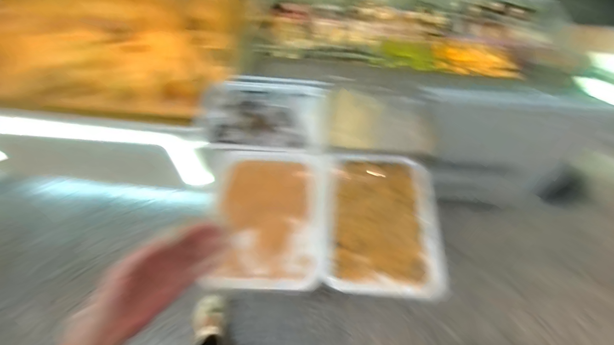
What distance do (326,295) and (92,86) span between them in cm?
135.3

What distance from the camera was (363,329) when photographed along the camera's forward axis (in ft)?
4.142

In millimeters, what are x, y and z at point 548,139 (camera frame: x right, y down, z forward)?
(1055, -143, 1246)

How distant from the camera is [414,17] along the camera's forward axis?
1505 millimetres

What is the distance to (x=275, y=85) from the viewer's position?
1.086 m

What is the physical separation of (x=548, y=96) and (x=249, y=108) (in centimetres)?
120.0

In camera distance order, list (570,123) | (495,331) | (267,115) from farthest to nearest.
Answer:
(495,331) → (570,123) → (267,115)

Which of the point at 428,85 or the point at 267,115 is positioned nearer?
the point at 267,115

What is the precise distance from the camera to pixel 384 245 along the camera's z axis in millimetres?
747

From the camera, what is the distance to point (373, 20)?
1472 mm

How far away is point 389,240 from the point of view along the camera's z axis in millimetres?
752

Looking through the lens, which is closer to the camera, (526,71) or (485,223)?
(526,71)

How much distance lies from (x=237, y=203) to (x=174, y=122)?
551 millimetres

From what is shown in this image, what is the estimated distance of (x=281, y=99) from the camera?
1.038 metres

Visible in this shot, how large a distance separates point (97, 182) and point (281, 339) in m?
1.396

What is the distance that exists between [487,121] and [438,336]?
3.459 ft

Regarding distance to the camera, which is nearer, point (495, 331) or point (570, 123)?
point (570, 123)

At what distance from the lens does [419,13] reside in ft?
4.926

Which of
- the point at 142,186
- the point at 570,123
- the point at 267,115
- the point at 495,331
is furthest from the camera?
the point at 142,186

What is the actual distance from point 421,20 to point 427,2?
0.374 ft

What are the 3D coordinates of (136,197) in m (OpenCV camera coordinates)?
(-1.041, 0.153, 1.743)

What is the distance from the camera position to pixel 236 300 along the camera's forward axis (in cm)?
129.0

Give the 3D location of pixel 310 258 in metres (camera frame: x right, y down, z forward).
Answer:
(0.010, 0.219, 0.726)
